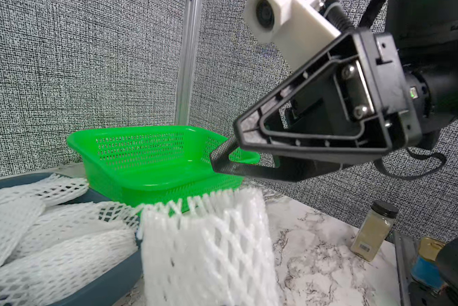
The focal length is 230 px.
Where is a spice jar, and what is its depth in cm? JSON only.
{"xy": [372, 231], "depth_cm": 43.4}
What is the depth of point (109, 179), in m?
0.34
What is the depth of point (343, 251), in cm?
46.2
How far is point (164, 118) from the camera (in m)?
0.81
